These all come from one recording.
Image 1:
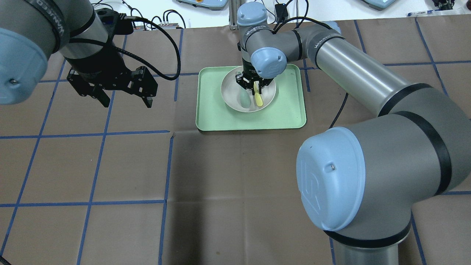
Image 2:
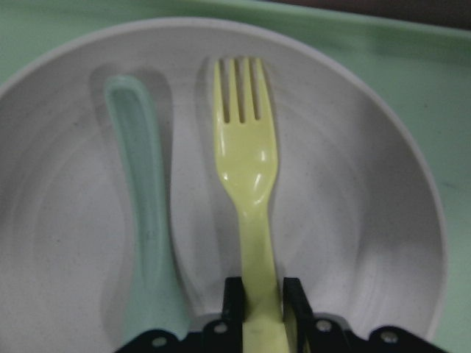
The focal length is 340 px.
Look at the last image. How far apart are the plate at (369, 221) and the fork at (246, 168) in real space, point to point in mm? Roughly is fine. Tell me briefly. Roughly 59 mm in a straight line.
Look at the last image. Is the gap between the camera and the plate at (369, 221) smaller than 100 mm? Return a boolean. False
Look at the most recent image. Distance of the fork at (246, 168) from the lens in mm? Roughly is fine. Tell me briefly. Looks like 141 mm.
